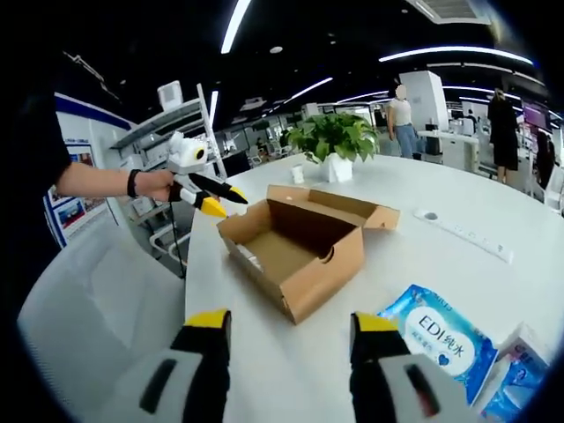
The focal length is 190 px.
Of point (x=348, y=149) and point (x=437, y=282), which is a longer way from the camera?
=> point (x=348, y=149)
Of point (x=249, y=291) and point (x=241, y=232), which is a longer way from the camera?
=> point (x=241, y=232)
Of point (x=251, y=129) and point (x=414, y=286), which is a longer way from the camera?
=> point (x=251, y=129)
